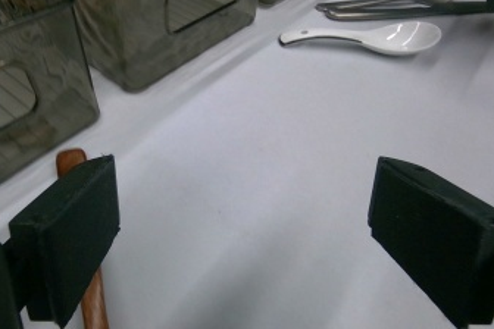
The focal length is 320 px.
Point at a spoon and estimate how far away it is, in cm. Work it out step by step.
Location: (400, 38)
Endpoints: (280, 38), (438, 38)
Apparent span = 438 − 280 = 158 px
Real span ≈ 13.2 cm
Depth = focal length × real span / apparent span = 320 × 13.2 / 158 = 26.7 cm
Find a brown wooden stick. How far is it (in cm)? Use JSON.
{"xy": [93, 298], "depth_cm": 13.2}
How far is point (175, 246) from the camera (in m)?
0.157
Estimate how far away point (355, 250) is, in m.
0.163
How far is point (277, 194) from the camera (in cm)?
18.0
